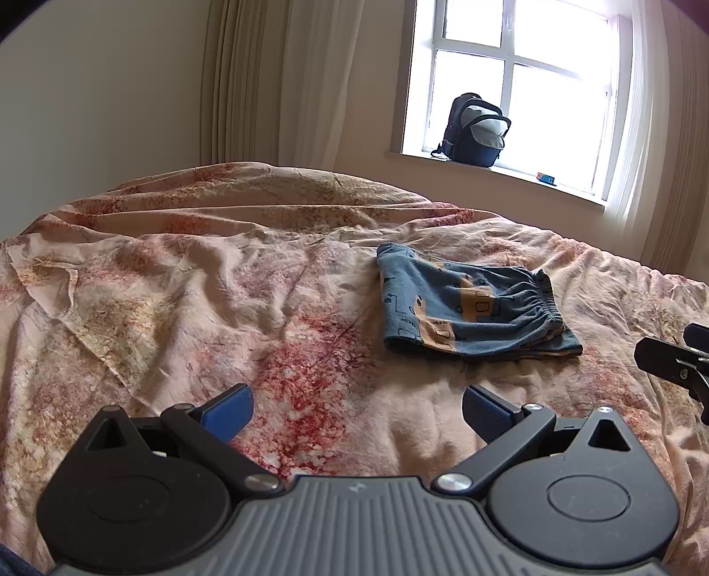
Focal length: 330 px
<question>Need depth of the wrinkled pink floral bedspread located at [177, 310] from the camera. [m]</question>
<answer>approximately 0.296m</answer>
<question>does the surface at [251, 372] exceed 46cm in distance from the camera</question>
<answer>no</answer>
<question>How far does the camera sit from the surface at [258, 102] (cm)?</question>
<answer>approximately 165.9cm</answer>
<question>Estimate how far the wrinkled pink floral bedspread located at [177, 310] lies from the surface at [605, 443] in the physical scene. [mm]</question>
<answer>approximately 343mm</answer>
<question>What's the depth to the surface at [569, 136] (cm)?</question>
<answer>approximately 180.4cm</answer>
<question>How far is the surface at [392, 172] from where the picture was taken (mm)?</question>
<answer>approximately 1752mm</answer>
